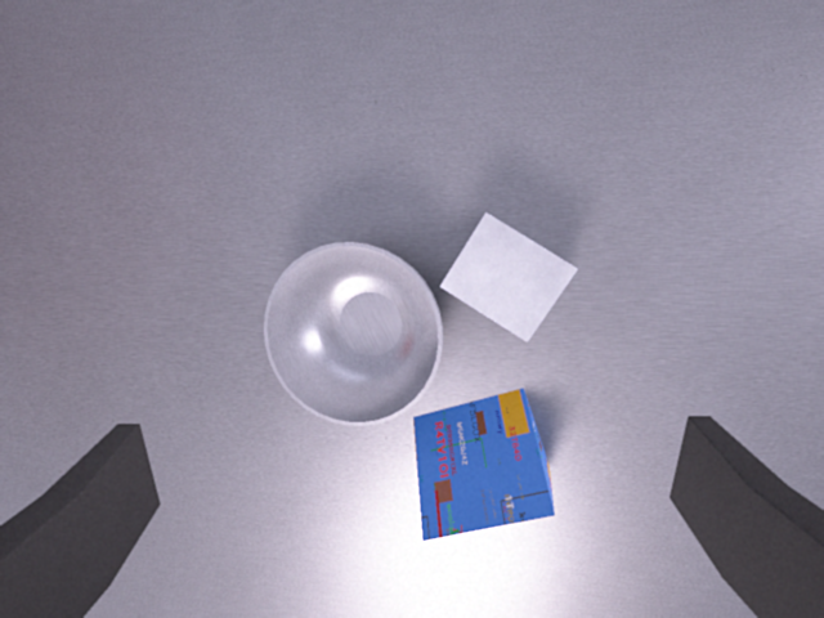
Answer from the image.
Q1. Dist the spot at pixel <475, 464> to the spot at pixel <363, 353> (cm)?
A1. 13.1

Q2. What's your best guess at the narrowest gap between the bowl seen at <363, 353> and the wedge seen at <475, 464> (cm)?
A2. 3.8

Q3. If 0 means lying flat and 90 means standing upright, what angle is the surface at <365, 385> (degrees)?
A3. 48

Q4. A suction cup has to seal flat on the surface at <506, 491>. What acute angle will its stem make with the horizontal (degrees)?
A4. 43

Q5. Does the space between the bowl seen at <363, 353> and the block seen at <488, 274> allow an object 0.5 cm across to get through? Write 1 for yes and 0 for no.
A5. 1

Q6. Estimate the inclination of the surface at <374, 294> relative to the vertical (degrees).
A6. 86

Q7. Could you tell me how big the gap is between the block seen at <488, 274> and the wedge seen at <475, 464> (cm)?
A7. 4.9

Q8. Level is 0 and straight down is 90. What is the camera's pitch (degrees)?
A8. 75

